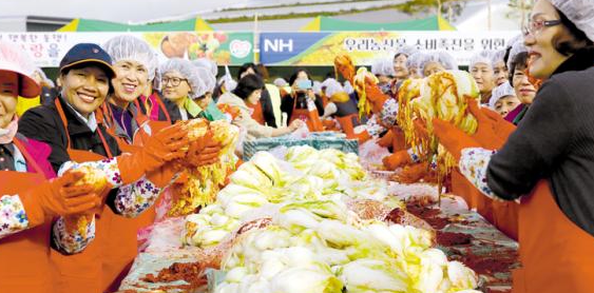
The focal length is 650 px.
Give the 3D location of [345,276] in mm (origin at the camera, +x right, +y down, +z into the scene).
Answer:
(158, 426, 2137)

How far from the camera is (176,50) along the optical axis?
69.4 feet

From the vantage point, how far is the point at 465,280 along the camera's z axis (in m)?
2.54

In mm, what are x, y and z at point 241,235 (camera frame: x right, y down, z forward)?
(-230, 367, 2684)

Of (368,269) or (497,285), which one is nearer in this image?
(368,269)

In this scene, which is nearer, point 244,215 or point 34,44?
point 244,215

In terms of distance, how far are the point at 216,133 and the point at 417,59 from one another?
409 centimetres

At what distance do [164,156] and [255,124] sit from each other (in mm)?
4844

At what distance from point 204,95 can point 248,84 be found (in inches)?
83.0

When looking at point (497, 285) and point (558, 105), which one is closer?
point (558, 105)

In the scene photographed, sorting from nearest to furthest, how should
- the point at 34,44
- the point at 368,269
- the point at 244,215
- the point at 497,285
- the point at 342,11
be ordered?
the point at 368,269
the point at 497,285
the point at 244,215
the point at 34,44
the point at 342,11

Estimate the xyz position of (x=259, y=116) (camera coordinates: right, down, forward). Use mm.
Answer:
(-478, -378, 8222)

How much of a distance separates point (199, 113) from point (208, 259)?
2.83m

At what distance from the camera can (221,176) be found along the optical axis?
122 inches

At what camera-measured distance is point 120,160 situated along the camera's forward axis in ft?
7.61

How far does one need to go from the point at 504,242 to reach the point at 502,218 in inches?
6.8

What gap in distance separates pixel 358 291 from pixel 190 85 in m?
3.87

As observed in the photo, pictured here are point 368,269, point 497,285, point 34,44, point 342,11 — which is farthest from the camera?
point 342,11

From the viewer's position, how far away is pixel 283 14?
49.1 meters

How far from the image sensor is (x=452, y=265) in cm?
260

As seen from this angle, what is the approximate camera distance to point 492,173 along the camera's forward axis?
1.93m

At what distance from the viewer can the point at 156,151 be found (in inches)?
90.8

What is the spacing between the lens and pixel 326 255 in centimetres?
228
